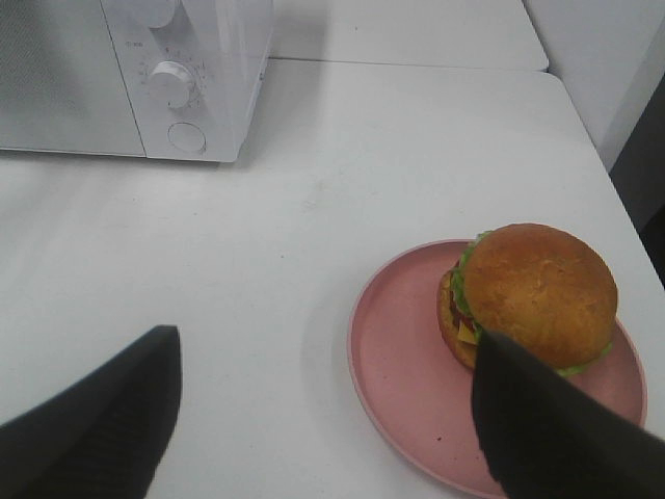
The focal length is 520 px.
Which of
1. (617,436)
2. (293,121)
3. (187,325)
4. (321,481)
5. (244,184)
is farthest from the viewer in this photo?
(293,121)

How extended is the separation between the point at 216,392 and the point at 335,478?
4.05 inches

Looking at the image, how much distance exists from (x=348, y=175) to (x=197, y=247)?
6.74 inches

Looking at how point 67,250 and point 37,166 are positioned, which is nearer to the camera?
point 67,250

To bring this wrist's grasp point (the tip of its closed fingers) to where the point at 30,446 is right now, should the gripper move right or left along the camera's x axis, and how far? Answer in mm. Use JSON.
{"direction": "left", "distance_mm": 39}

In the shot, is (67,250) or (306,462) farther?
(67,250)

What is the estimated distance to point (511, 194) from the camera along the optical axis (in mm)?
523

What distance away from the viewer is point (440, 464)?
337mm

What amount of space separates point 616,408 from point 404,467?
0.15m

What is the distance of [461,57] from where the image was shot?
70.5 cm

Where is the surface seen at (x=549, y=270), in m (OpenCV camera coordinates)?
(0.134, 0.025, 0.323)

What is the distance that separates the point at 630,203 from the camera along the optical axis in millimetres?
587

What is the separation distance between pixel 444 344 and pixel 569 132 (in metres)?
0.34

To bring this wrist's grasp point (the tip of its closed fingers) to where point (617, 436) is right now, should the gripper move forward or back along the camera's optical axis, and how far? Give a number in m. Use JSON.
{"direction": "back", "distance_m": 0.041}

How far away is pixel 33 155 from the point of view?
550 millimetres

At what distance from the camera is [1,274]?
44.4cm

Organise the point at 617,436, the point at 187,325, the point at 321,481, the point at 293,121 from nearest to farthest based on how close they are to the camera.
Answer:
the point at 617,436 < the point at 321,481 < the point at 187,325 < the point at 293,121

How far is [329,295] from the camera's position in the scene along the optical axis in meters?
0.43

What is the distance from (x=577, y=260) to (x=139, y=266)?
0.34 metres

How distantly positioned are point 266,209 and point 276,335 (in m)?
0.14

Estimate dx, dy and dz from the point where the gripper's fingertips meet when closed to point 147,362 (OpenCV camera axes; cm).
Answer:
(-3.4, -0.7, -2.5)

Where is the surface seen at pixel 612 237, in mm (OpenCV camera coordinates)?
(260, 7, 487)

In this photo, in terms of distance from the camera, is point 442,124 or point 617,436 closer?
point 617,436

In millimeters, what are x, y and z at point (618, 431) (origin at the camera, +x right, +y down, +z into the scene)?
(44, 31, 82)

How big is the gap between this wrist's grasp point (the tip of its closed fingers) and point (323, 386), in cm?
27.3

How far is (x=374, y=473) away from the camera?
341 mm

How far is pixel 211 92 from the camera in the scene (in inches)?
18.49
